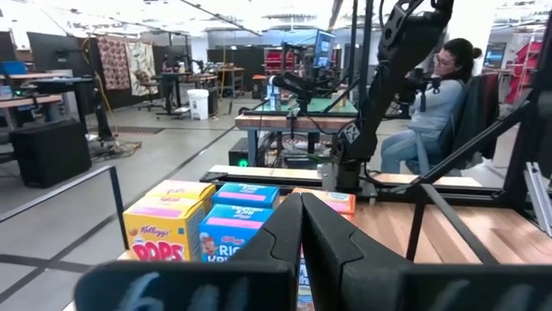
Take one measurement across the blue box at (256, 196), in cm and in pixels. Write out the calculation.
Actual size ≈ 7.3 cm
Edge pixels: (216, 193), (279, 198)
Apparent size = √((279 − 216)² + (198 − 193)²) = 63 px
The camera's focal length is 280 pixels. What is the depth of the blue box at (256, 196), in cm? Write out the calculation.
Depth = focal length × actual size ÷ apparent size = 280 × 7.3 ÷ 63 = 32.4 cm
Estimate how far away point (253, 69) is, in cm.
533.2
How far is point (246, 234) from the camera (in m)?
0.260
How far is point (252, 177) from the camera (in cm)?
75.6
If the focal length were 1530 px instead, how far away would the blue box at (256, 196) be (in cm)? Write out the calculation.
Depth = focal length × actual size ÷ apparent size = 1530 × 7.3 ÷ 63 = 177.3 cm
